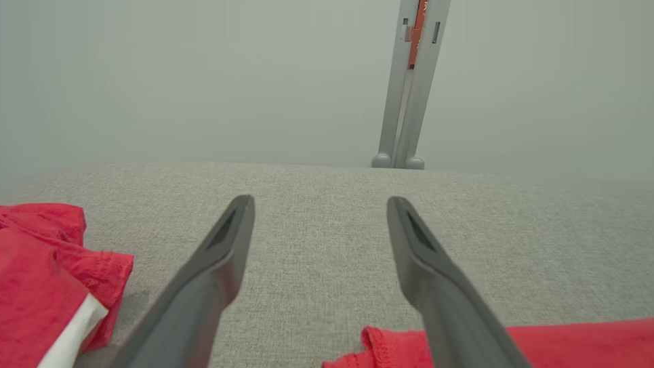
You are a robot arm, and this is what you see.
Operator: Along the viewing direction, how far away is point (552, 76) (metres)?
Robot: 0.632
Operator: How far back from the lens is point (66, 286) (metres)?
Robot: 0.144
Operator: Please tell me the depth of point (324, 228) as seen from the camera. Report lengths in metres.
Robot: 0.277
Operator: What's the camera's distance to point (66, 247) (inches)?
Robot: 6.6
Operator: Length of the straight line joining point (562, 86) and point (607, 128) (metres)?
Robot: 0.151
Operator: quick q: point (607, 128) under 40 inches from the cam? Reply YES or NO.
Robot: YES.
